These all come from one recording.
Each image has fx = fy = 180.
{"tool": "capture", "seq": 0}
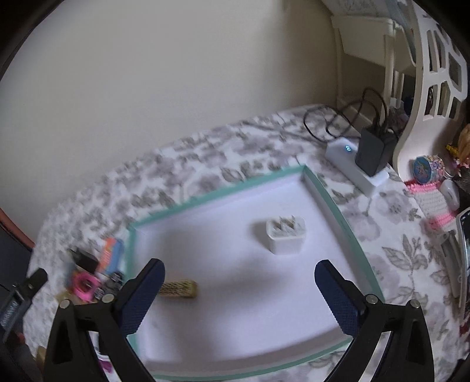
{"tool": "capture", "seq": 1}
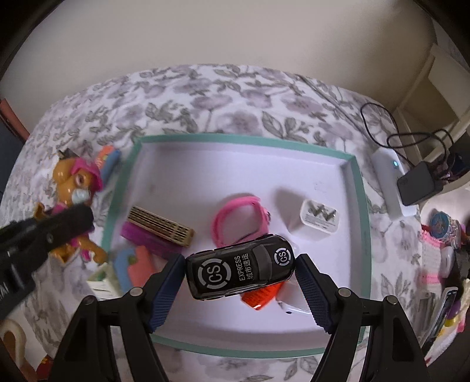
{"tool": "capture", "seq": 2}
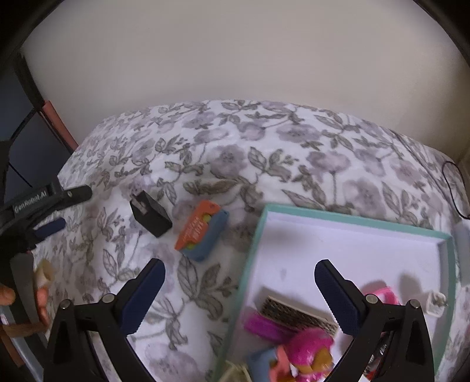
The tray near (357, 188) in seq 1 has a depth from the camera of 18.9 cm.
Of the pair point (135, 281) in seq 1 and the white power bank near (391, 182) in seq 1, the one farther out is the white power bank near (391, 182) in seq 1.
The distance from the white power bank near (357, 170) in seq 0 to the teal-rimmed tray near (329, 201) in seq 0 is 8.0 cm.
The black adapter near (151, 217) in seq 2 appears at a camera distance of 19.5 cm.
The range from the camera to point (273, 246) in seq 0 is 19.3 cm.
